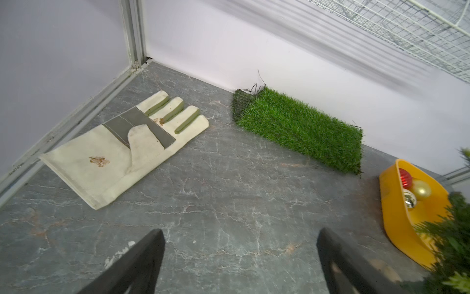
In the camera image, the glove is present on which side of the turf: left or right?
left

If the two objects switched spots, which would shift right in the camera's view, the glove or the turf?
the glove

